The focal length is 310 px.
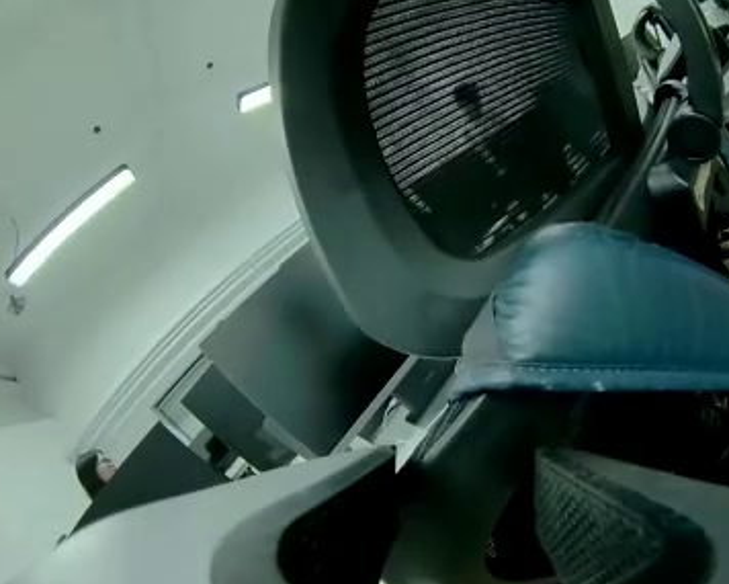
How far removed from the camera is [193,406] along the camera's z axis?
2.779 ft

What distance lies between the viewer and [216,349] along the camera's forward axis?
539 millimetres

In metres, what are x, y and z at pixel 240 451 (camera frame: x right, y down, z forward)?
(-0.375, 0.445, 0.848)

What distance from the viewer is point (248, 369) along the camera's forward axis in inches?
21.12

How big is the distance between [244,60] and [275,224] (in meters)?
1.609

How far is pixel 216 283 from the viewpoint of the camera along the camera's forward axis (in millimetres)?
3295

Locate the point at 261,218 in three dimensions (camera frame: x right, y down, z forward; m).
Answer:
(-1.112, -0.772, 3.356)

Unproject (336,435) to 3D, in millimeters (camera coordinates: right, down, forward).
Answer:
(-57, 247, 521)

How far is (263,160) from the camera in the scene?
130.02 inches

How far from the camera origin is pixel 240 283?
3.326 metres

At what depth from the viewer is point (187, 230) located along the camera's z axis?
10.269 ft

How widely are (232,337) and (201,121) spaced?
302.6cm

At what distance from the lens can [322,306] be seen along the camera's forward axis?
0.594 meters

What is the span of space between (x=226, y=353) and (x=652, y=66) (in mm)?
1376

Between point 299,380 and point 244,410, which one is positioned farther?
point 244,410

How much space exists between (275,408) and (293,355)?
0.096 metres

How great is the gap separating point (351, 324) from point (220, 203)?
10.326ft

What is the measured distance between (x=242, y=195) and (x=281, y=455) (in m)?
3.001

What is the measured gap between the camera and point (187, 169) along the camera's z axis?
2952 mm
